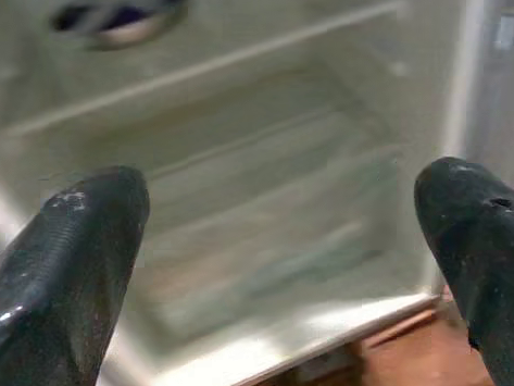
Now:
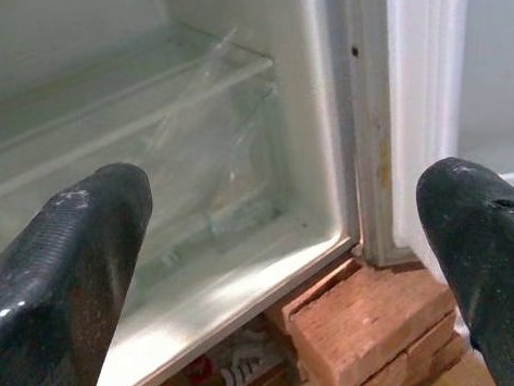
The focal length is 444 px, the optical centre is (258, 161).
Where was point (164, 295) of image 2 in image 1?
[267, 308]
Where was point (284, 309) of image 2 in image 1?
[363, 342]
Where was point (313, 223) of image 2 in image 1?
[404, 272]
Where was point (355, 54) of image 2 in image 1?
hidden
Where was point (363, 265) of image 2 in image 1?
[440, 320]
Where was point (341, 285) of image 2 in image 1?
[418, 333]
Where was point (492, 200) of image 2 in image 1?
on the gripper
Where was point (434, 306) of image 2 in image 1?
hidden
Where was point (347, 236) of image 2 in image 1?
[434, 295]
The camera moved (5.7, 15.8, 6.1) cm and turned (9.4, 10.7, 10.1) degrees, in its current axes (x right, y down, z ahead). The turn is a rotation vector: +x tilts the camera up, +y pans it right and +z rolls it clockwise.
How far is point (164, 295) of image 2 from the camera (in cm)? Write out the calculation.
Same point in image 1: (267, 308)
Lens distortion: small
Without the rotation = (267, 308) rotated by (-9.4, -10.7, -10.1) degrees = (216, 399)
Parallax in y = 399 - 295 = 104 px
Pixels from centre = 399 - 161 = 238 px
Depth = (focal length * move down - pixels from centre * move ahead) / parallax = (444 * 15.8 - 238 * 6.1) / 104 = (7015.2 - 1451.8) / 104 = 5563.4 / 104 = 53.5 cm
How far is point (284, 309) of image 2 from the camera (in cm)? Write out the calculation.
Same point in image 1: (363, 342)
Lens distortion: small
Without the rotation = (363, 342) rotated by (-9.4, -10.7, -10.1) degrees = (321, 410)
Parallax in y = 410 - 309 = 101 px
Pixels from centre = 410 - 161 = 249 px
Depth = (focal length * move down - pixels from centre * move ahead) / parallax = (444 * 15.8 - 249 * 6.1) / 101 = (7015.2 - 1518.9) / 101 = 5496.3 / 101 = 54.4 cm
